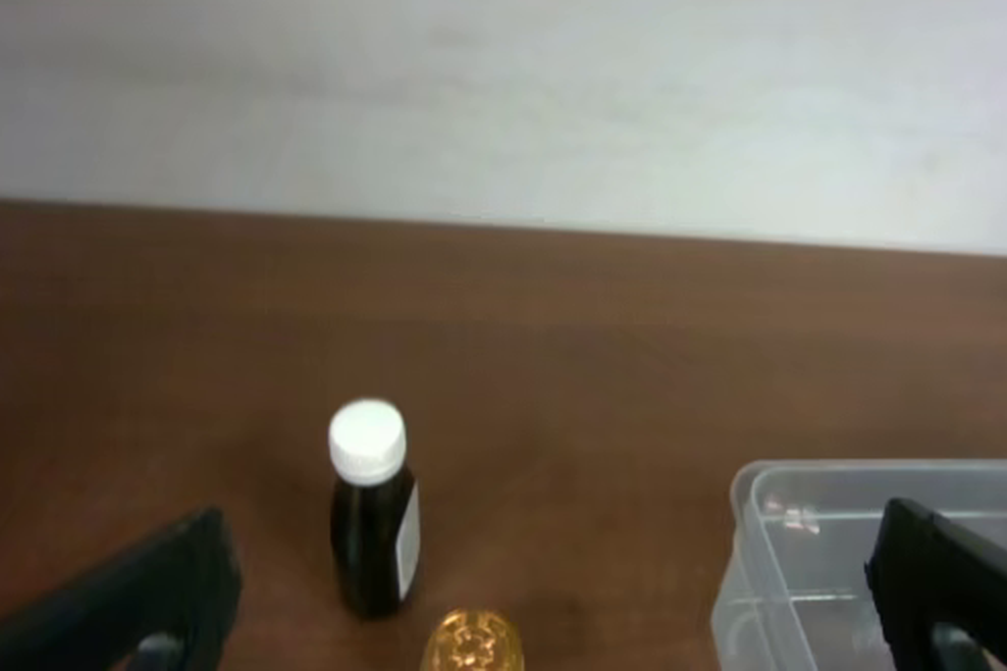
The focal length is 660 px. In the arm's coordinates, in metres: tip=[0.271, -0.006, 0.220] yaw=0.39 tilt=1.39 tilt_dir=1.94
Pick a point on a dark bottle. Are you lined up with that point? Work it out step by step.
Dark bottle: pixel (376, 494)
Going straight down, the gripper lands: below the picture
Error right in the picture ~ -0.059 m
Error up in the picture ~ 0.114 m
Picture right, in the arm's axes = (cos(yaw), sin(yaw)) = (cos(0.39), sin(0.39)) = (0.925, 0.380)
Picture up, in the arm's axes = (-sin(yaw), cos(yaw)) = (-0.380, 0.925)
Move = error right * picture right + error up * picture up = -0.059 * (0.925, 0.380) + 0.114 * (-0.380, 0.925) = (-0.098, 0.083) m
Goal = tip + move = (0.271, -0.006) + (-0.098, 0.083) = (0.173, 0.077) m
Distance to move = sqrt((-0.098)**2 + 0.083**2) = 0.128 m
Lined up (within 0.02 m)? 0.128 >= 0.02, so no
